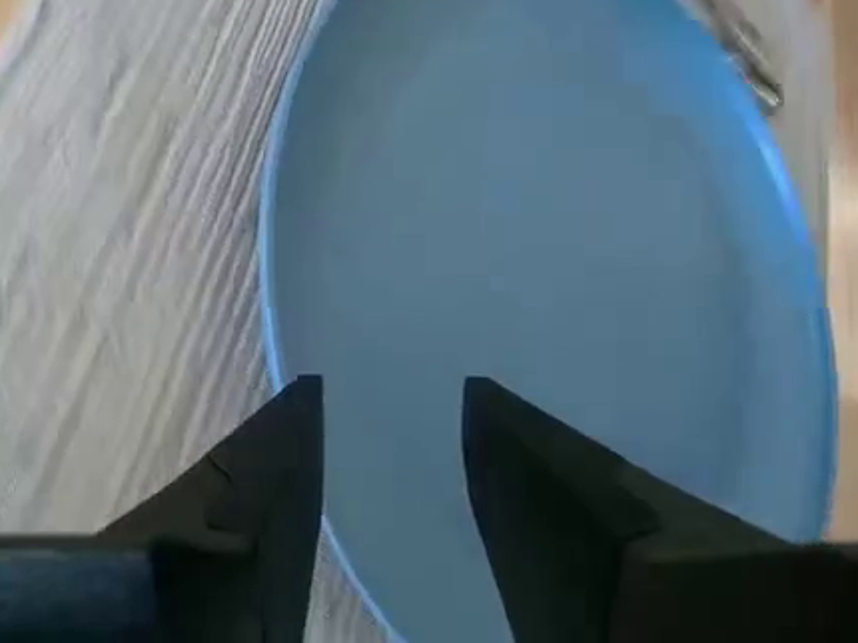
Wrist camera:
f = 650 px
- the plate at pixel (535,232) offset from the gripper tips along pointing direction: 0.118 m
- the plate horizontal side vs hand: right
